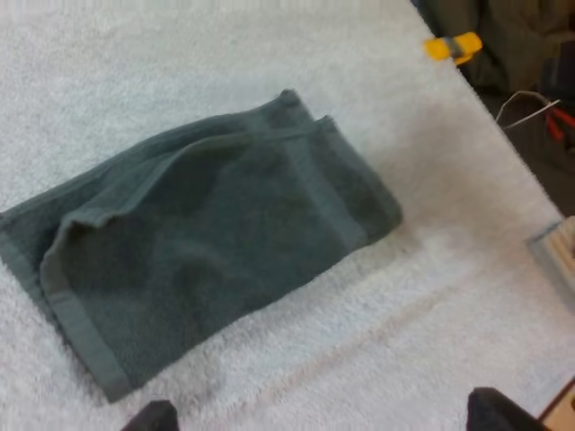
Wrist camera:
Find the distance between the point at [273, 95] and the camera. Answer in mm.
About 434 mm from the camera.
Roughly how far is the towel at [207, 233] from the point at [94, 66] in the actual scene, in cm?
12.8 cm
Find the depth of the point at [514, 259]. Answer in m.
The point at [514, 259] sits about 0.514 m away.
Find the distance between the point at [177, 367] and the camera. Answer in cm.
Its depth is about 30.5 cm.
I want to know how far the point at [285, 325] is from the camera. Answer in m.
Depth: 0.352 m.
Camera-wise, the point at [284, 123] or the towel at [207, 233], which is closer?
The towel at [207, 233] is closer.
